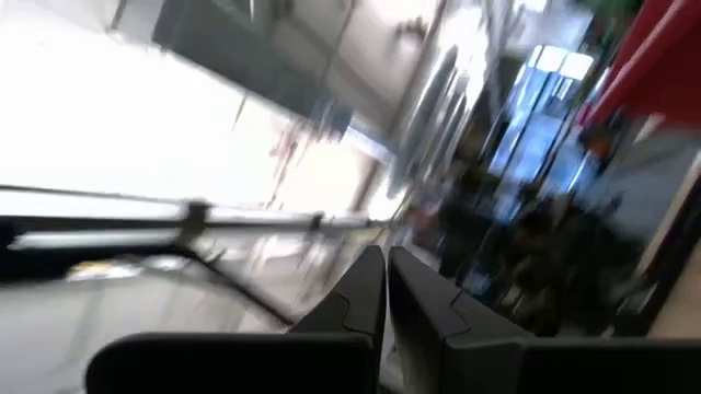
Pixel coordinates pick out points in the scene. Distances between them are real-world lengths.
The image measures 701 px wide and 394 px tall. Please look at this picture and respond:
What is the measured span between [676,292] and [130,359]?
2.495 ft

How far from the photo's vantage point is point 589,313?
2.039ft

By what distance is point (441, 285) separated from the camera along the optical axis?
78 millimetres

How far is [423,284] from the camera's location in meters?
0.079

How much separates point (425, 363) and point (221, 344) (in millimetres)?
50

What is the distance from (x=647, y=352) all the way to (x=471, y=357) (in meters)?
0.022

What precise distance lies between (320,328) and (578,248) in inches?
25.30

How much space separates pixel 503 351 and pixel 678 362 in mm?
16

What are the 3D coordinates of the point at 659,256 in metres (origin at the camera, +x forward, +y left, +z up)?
(0.633, -0.555, -0.105)

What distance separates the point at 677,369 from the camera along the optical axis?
0.115 feet

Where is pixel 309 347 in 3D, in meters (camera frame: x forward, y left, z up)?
(0.035, 0.004, -0.015)

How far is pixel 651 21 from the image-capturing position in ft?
1.725

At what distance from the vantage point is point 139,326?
2.594 m

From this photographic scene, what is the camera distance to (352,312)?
65 mm

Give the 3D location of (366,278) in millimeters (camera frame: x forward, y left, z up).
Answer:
(81, -3, -18)

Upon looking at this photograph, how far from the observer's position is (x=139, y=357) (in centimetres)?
3.6

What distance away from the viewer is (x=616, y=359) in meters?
0.035
